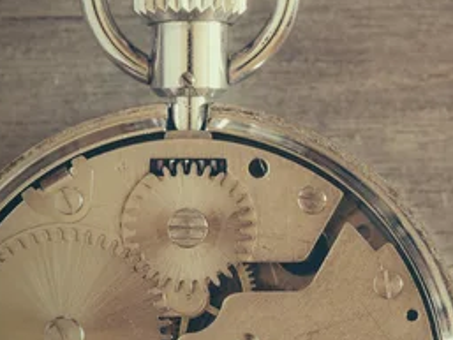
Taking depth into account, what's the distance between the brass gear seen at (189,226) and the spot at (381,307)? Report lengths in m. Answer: 0.019
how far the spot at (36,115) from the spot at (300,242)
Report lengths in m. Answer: 0.041
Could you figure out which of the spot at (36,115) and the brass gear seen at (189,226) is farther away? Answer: spot at (36,115)
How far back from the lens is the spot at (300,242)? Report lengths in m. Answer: 0.170
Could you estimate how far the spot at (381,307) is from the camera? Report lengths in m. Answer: 0.170
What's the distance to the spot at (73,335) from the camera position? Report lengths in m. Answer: 0.166
